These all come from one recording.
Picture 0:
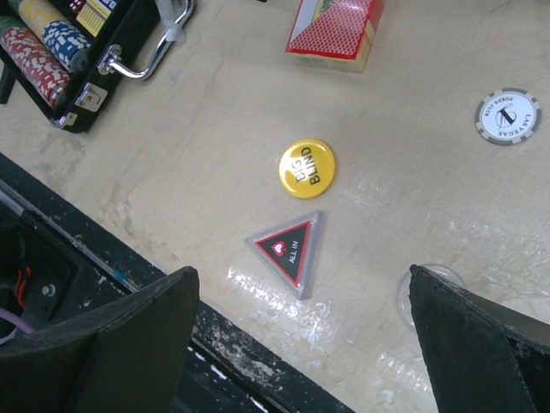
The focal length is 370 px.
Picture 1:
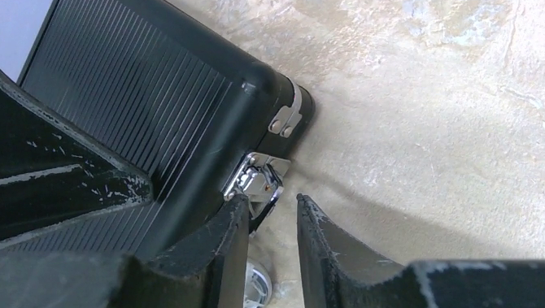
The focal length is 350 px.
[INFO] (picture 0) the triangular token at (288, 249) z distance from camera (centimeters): 29.9
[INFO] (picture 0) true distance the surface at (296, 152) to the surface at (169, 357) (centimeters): 22.1
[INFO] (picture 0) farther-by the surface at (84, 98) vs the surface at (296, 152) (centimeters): 9.9
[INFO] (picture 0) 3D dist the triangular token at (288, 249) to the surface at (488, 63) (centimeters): 20.2
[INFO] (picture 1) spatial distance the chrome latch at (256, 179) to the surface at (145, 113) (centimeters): 6.8
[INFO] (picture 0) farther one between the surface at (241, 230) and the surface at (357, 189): surface at (241, 230)
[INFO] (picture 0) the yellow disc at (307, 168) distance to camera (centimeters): 30.5
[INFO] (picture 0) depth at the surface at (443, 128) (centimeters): 26.2
